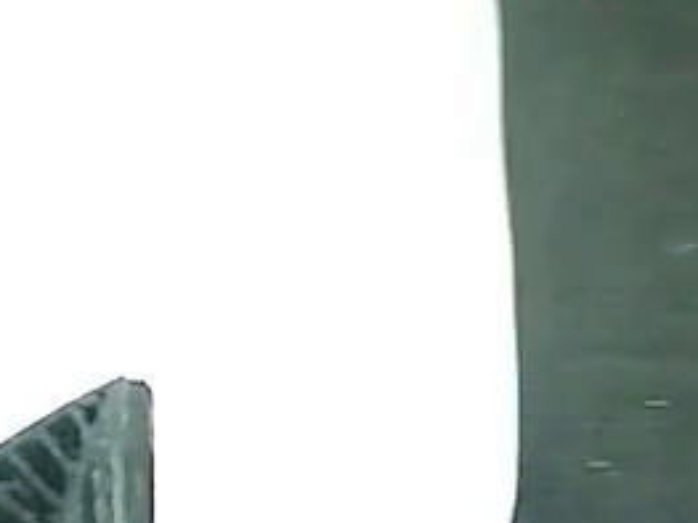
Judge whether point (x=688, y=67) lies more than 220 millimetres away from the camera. no
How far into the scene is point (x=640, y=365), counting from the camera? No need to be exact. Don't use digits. one hundred eighty-nine millimetres
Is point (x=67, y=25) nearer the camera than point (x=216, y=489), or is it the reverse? point (x=67, y=25)
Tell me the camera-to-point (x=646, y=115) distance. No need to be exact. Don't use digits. one hundred seventy-three millimetres
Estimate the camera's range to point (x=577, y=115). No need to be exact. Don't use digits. one hundred seventy-two millimetres
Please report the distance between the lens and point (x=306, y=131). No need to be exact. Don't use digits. one hundred seventy-one millimetres
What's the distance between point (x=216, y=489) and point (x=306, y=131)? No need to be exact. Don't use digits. sixty-two millimetres
